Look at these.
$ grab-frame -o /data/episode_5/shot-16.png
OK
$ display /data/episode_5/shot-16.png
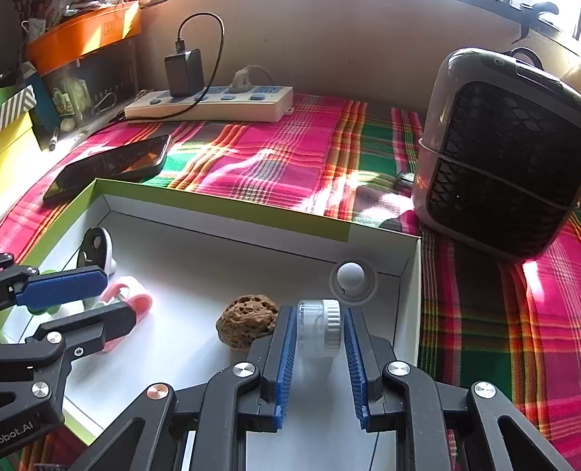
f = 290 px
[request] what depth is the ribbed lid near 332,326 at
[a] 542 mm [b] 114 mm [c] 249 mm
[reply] [b]
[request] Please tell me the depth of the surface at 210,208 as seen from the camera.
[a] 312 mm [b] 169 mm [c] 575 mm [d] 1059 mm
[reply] [b]
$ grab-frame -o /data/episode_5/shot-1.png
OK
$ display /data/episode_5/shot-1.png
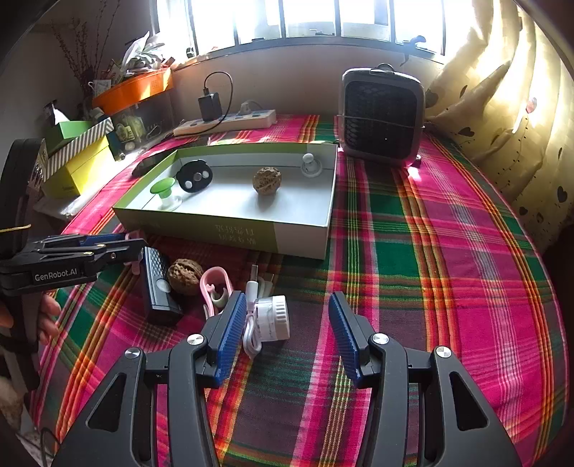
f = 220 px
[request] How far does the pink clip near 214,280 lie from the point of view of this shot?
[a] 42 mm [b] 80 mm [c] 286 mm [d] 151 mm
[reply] [d]
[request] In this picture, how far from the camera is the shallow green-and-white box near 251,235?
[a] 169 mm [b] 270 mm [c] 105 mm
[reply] [a]
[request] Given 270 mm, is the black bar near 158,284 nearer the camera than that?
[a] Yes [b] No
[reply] [a]
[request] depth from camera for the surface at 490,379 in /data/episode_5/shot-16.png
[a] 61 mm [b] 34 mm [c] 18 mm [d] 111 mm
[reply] [d]
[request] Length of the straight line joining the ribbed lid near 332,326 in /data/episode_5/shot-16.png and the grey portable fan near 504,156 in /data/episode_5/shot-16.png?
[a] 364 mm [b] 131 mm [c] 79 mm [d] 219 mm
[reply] [b]
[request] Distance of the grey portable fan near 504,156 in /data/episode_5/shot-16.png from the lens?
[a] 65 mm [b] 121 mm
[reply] [b]
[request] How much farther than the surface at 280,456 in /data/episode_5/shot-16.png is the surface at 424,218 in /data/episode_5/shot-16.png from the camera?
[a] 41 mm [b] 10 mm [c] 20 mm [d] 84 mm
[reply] [d]
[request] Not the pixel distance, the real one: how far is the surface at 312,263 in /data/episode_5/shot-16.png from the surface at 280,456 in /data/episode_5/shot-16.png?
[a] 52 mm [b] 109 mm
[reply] [b]
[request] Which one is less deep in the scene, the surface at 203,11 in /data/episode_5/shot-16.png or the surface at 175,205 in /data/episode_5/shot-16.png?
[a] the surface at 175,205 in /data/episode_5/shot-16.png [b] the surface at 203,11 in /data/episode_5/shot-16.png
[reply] [a]
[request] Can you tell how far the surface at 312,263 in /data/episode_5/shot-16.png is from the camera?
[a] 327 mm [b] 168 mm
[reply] [b]
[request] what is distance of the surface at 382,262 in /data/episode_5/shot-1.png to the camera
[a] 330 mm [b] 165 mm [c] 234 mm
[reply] [b]
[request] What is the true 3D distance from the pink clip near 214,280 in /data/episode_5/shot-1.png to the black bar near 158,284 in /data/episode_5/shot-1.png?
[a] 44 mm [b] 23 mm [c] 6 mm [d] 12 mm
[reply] [a]
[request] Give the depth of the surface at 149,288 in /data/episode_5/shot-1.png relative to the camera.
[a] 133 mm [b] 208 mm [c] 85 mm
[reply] [a]
